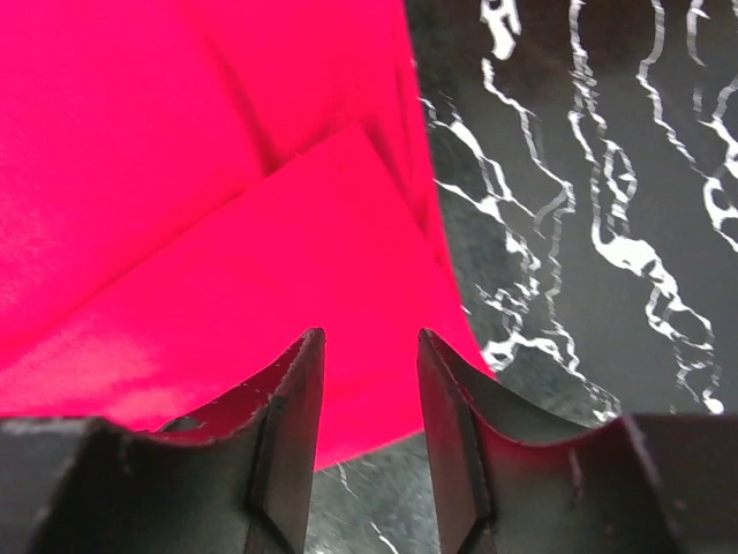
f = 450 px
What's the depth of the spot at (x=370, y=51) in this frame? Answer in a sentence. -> The spot at (x=370, y=51) sits 174 millimetres from the camera.
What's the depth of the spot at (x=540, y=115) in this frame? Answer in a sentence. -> The spot at (x=540, y=115) sits 190 millimetres from the camera.
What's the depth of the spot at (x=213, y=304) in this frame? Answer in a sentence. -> The spot at (x=213, y=304) sits 186 millimetres from the camera.
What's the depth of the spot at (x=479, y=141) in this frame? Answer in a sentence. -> The spot at (x=479, y=141) sits 190 millimetres from the camera.
